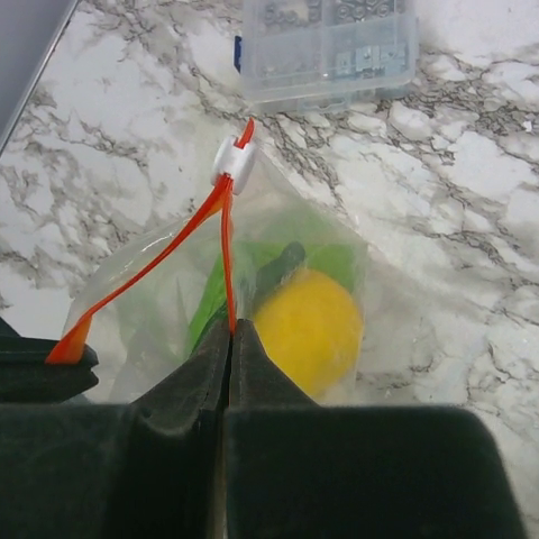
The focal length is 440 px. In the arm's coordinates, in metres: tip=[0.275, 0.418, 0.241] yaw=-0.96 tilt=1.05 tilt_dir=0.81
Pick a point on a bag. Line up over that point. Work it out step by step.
Bag: pixel (313, 291)
Spot straight below the gripper: (288, 331)
Offset right in the image ~ 0.010 m
Offset up in the image ~ 0.020 m
Image right, in the arm's axes = (cos(yaw), sin(yaw)) = (cos(-0.96), sin(-0.96)) = (0.574, -0.819)
Image up, in the arm's axes = (-sin(yaw), cos(yaw)) = (0.819, 0.574)
Move = offset right * image right + offset up * image up = 0.010 * (0.574, -0.819) + 0.020 * (0.819, 0.574) = (0.022, 0.003) m
Goal = tip + move = (0.275, 0.418) + (0.022, 0.003) = (0.297, 0.421) m
Distance to move = sqrt(0.022**2 + 0.003**2) = 0.022 m
Lined up already (within 0.02 m)? 0.022 >= 0.02, so no
